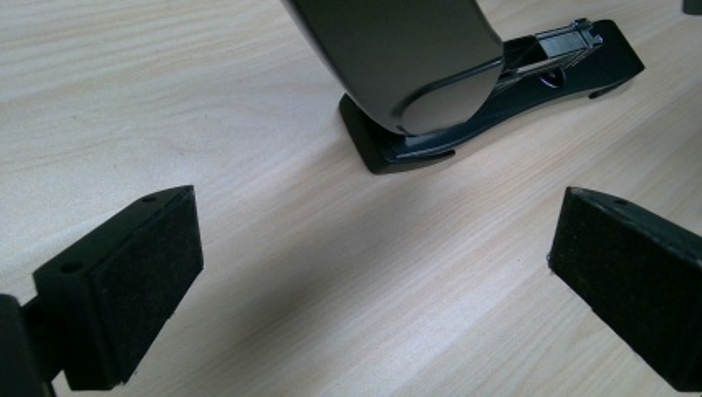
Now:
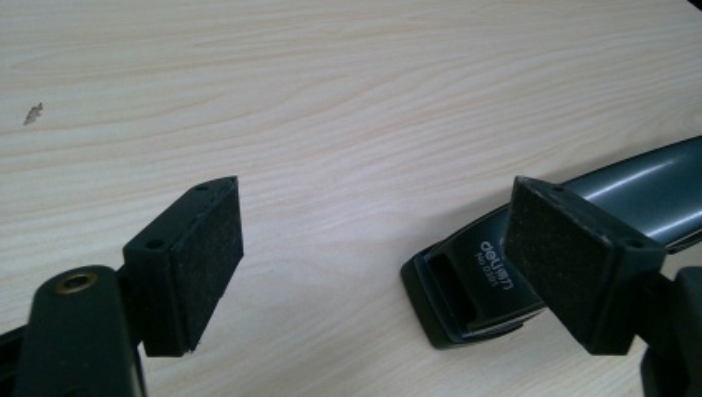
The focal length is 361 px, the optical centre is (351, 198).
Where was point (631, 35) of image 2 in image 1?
out of view
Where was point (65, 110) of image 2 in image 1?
out of view
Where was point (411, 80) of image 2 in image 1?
out of view
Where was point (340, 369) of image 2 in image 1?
[285, 202]
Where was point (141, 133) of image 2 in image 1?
out of view
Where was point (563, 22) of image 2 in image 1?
out of view
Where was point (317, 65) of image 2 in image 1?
out of view
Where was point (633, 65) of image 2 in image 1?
out of view
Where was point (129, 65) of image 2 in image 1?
out of view
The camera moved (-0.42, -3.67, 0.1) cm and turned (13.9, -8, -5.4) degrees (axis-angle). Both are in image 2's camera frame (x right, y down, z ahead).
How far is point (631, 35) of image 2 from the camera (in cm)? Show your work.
Same point in image 1: out of view, so can't triangulate
Depth: about 38.0 cm
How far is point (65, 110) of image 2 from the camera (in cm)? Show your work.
Same point in image 1: out of view, so can't triangulate
Depth: about 19.7 cm
